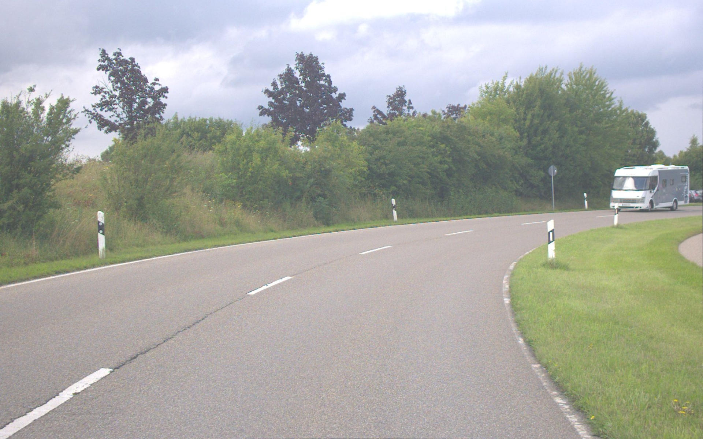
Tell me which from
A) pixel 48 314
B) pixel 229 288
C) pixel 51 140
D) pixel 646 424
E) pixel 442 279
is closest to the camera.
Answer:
pixel 646 424

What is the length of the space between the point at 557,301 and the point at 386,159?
41091mm

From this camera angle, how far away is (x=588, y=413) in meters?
8.81

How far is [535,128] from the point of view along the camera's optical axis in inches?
3079

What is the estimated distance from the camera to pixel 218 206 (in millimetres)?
42219

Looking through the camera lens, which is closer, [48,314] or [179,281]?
[48,314]

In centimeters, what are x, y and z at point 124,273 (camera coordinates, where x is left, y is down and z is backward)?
(396, 102, -2208)

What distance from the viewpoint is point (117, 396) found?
9356 millimetres

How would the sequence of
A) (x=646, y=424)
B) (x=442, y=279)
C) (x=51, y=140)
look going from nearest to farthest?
(x=646, y=424) < (x=442, y=279) < (x=51, y=140)

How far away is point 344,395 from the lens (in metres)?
9.50

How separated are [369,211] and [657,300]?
35346 mm

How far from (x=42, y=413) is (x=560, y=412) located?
11.9 ft

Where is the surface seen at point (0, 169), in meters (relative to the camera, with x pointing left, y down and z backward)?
(8.17, -1.07, -29.37)

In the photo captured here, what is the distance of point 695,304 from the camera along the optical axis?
17.4m

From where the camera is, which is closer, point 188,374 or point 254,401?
point 254,401

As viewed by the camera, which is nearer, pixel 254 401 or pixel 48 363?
pixel 254 401

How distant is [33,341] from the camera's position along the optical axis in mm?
12418

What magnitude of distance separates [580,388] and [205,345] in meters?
4.37

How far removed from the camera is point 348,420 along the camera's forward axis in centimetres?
844

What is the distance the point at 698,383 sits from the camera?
387 inches

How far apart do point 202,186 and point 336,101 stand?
26828 mm

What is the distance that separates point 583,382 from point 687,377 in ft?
3.54

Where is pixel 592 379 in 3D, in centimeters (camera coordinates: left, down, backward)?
(-188, 127, -973)
